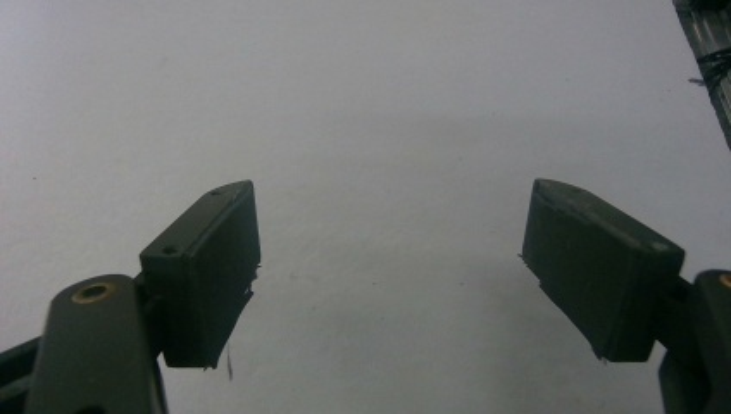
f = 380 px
- So which is further, the point at <690, 175> or the point at <73, 21>?
- The point at <73, 21> lies farther out.
- What is the direct line distance between the point at <630, 123> and the point at <264, 52>?
- It's about 165 millimeters.
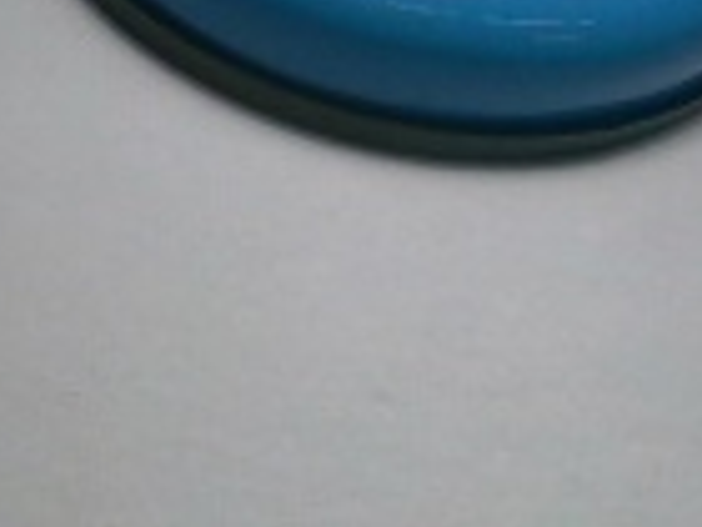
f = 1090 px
- So which is further, the point at <619, 92> or the point at <72, 459>?
- The point at <619, 92> lies farther out.
- What is the direct line distance between the point at <233, 107> and the point at <619, 92>?
- It's about 56 millimeters.
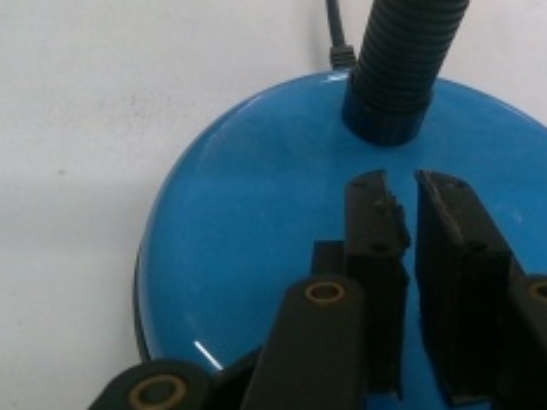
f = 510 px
- So which is further, the point at <192, 109> or the point at <491, 133>?
- The point at <192, 109> lies farther out.
- What is the direct line distance between the point at <192, 109> and the point at <10, 389>?
- It's about 103 millimeters.
